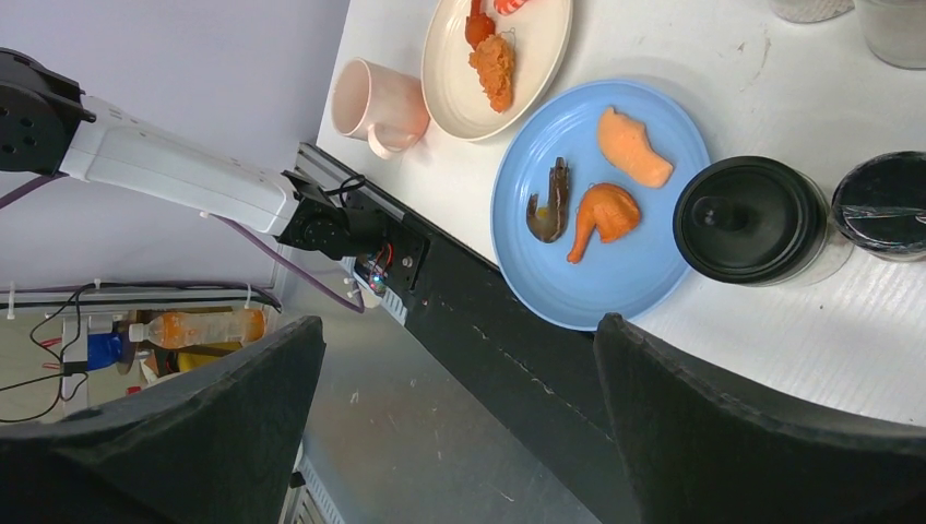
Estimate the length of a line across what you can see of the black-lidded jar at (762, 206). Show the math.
Real size ≈ 5.9 cm
Endpoints: (762, 157), (762, 285)
Apparent size = 285 - 157 = 128 px
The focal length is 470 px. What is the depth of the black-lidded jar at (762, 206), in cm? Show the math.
Depth = focal length * real size / apparent size = 470 * 5.9 / 128 = 21.7 cm
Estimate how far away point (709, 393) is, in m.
0.084
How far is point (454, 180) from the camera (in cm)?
53.4
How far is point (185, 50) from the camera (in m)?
0.665
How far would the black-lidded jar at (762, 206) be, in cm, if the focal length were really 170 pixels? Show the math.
Depth = focal length * real size / apparent size = 170 * 5.9 / 128 = 7.8 cm
